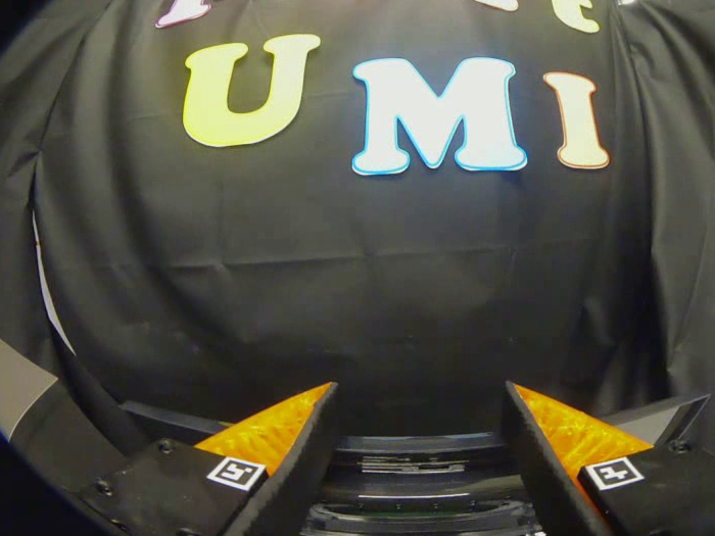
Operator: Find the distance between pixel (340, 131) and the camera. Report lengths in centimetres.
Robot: Close to 63.2 centimetres.
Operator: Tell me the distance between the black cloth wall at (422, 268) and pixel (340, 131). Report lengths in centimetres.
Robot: It comes to 36.4 centimetres.
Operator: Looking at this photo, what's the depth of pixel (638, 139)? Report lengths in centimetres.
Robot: Maybe 57.2 centimetres.
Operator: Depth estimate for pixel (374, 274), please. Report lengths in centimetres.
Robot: Around 66.8 centimetres.
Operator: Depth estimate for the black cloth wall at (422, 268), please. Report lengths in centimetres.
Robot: Roughly 66.2 centimetres.
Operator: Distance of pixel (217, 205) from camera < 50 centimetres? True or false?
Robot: False
